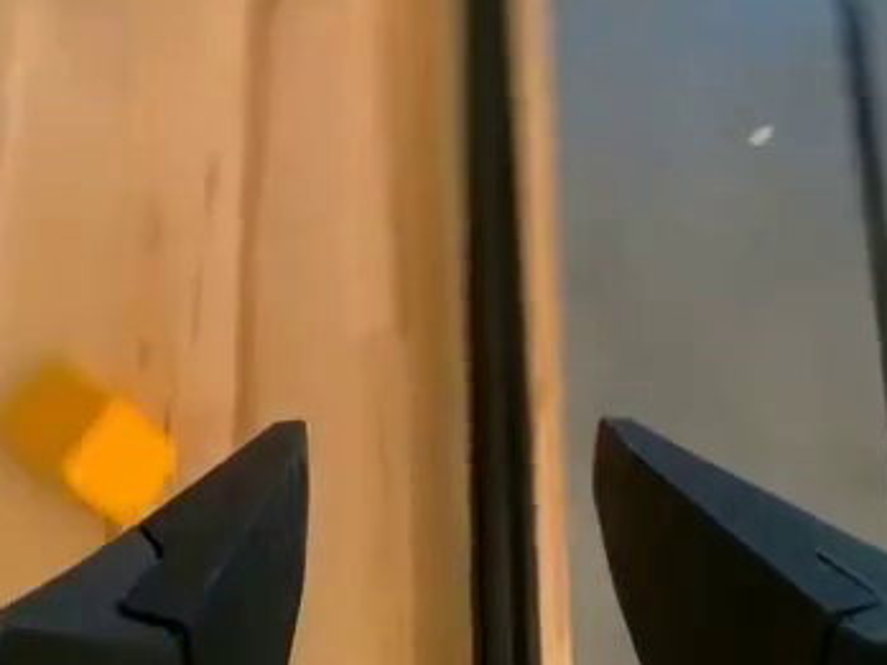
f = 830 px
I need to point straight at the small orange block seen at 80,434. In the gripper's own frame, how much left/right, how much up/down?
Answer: Move the gripper 0.110 meters to the left and 0.076 meters down.
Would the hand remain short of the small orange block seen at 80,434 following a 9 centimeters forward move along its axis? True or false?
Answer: True.
